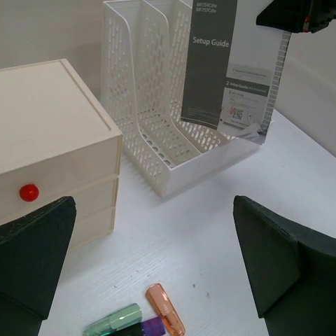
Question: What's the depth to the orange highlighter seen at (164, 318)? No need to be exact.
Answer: The orange highlighter seen at (164, 318) is at a depth of 41 cm.

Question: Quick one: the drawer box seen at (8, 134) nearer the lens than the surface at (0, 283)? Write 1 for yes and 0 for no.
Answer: 0

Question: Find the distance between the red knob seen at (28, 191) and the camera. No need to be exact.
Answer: The camera sees the red knob seen at (28, 191) at a depth of 28 cm.

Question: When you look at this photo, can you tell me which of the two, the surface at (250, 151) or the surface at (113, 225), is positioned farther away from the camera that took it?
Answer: When the surface at (250, 151) and the surface at (113, 225) are compared by camera distance, the farther is the surface at (250, 151).

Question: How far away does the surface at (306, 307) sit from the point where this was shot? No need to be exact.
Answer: The surface at (306, 307) appears at a camera distance of 7 cm.

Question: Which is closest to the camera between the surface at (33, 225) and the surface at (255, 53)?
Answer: Depth-wise, of the surface at (33, 225) and the surface at (255, 53), the nearer is the surface at (33, 225).

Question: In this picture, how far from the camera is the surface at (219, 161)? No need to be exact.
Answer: The estimated depth of the surface at (219, 161) from the camera is 62 cm.

